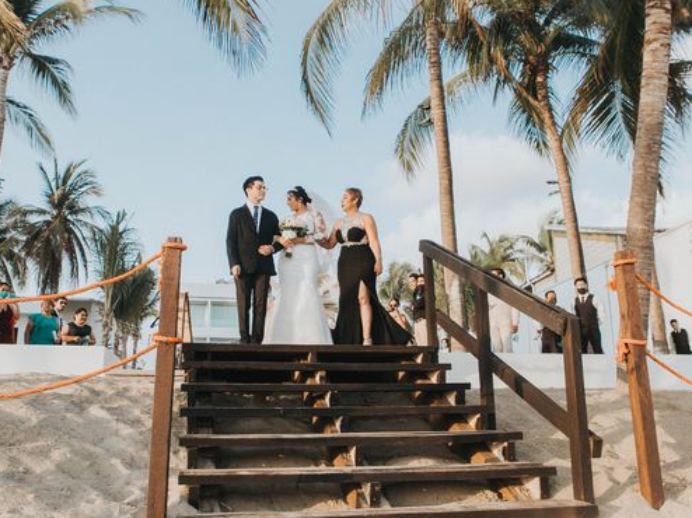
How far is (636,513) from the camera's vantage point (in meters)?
4.98

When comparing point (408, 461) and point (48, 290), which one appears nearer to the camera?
point (408, 461)

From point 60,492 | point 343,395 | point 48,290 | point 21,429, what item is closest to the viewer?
point 60,492

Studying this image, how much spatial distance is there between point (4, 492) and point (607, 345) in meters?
19.1

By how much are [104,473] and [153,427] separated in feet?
2.42

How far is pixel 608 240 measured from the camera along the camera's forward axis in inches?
1049

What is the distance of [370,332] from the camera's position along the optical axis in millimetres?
7467

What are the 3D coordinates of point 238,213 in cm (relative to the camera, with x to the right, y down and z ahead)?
(-113, -48, 785)

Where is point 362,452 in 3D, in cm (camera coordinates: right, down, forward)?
(11, 135, 527)

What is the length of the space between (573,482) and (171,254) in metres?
3.04

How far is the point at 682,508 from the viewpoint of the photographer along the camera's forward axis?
511cm

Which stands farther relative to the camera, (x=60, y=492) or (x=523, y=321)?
(x=523, y=321)

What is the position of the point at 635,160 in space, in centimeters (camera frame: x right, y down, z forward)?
(326, -111, 849)

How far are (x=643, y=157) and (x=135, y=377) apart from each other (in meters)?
5.94

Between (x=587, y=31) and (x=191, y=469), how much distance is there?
15.0 m

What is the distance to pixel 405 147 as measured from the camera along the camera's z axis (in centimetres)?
1903

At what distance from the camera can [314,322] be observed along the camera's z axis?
26.4 ft

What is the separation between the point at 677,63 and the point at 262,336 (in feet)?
45.7

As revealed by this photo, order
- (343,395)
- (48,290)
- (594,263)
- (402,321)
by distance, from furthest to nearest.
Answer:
1. (48,290)
2. (594,263)
3. (402,321)
4. (343,395)

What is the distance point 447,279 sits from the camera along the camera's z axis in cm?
1343

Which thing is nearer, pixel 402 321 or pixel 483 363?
pixel 483 363

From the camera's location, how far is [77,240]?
33227mm

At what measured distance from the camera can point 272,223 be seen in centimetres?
798
